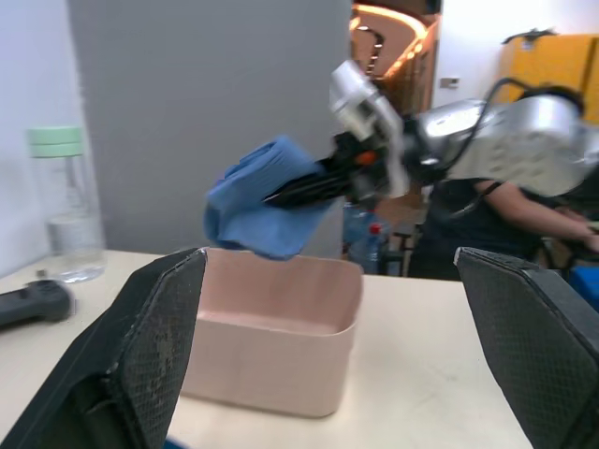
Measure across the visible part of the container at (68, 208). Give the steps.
Real span: about 24.7 cm
Edge pixels: (56, 127), (79, 280)
Span in pixels = sqrt((79 - 56)^2 + (280 - 127)^2) = 155 px
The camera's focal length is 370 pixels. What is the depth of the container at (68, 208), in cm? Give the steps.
Distance = focal length * real span / span in pixels = 370 * 24.7 / 155 = 59.0 cm
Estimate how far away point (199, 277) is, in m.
0.10
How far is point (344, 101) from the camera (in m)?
0.29
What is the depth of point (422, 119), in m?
0.32
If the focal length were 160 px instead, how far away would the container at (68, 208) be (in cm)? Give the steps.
Distance = focal length * real span / span in pixels = 160 * 24.7 / 155 = 25.5 cm
